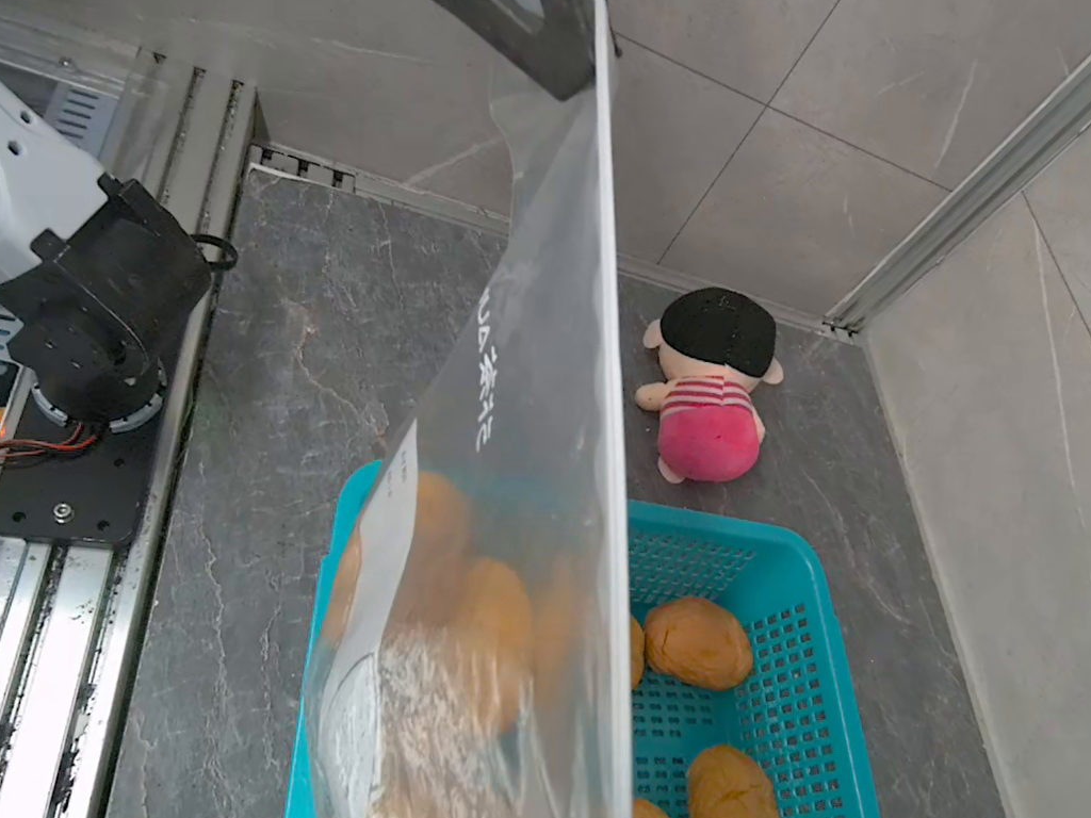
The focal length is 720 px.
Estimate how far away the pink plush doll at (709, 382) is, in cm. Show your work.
Real size ≈ 17.3 cm
Edge pixels: (695, 478), (723, 289)
Size in the image = √((723 - 695)² + (478 - 289)²) = 191 px
Depth = focal length · real size / size in the image = 720 · 17.3 / 191 = 65.2 cm
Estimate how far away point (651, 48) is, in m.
0.645
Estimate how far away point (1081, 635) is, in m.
0.652
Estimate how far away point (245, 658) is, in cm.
43.4
